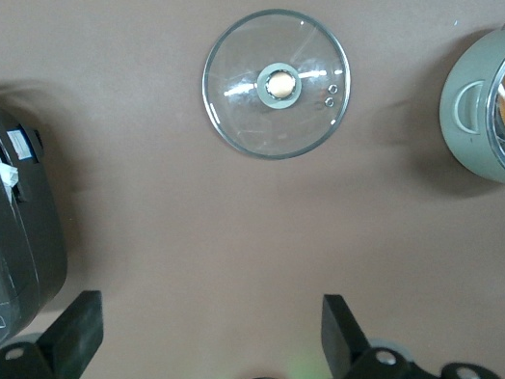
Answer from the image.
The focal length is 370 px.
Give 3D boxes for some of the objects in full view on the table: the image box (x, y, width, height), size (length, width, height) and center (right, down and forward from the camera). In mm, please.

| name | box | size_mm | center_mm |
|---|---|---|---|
| glass pot lid | [202, 10, 148, 149] | [233, 233, 33] | [41, -165, 594] |

